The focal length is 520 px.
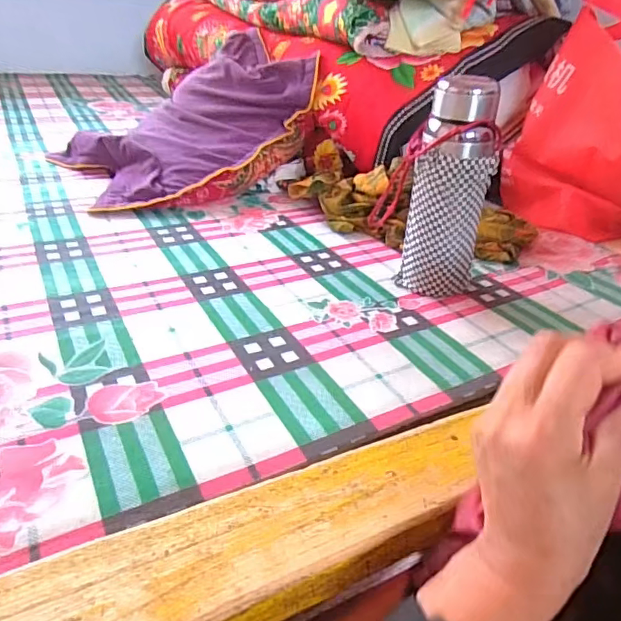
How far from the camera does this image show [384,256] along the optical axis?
0.69 metres

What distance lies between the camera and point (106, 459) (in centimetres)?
37.1

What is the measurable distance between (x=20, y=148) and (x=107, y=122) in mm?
263

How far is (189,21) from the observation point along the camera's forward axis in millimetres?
1273

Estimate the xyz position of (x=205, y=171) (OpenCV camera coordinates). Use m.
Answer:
(-0.169, -0.222, 0.830)

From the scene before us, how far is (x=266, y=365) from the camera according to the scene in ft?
1.56

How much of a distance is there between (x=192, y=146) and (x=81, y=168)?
0.21 metres

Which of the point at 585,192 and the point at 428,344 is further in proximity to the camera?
the point at 585,192

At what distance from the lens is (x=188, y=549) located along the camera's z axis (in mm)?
301

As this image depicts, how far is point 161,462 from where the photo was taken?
37.2 cm

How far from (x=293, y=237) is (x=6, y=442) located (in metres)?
0.44

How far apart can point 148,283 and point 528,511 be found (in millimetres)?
459

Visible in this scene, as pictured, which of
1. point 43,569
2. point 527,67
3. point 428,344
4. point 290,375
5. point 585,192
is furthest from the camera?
point 527,67

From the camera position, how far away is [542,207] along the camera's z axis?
776 millimetres

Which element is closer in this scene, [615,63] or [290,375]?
[290,375]

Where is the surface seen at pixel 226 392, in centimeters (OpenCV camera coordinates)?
(-7.2, 7.0, 44.3)

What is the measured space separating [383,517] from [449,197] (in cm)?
34.6

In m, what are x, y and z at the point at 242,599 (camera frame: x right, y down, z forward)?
(-0.036, 0.155, 0.276)

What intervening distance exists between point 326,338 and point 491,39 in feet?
2.02

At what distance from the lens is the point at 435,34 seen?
80.8cm

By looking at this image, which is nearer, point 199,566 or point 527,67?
point 199,566

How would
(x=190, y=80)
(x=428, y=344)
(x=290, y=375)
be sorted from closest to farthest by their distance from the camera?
(x=290, y=375) < (x=428, y=344) < (x=190, y=80)

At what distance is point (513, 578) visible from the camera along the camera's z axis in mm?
254
